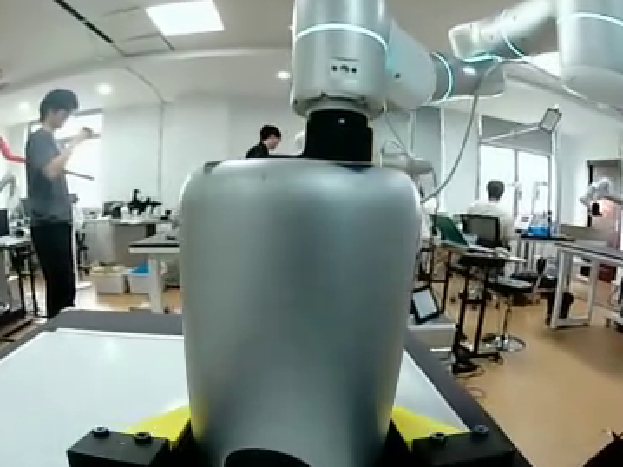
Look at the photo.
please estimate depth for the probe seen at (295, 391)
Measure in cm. The depth is 7.2 centimeters.
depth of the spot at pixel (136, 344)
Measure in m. The spot at pixel (136, 344) sits about 0.480 meters away.
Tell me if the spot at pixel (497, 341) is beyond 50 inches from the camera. yes
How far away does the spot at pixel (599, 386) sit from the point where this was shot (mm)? Estimated at 1626 millimeters.
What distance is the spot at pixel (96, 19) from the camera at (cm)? Around 242.0 centimeters.
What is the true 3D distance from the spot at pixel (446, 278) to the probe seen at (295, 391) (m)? That's roughly 2.846 meters.
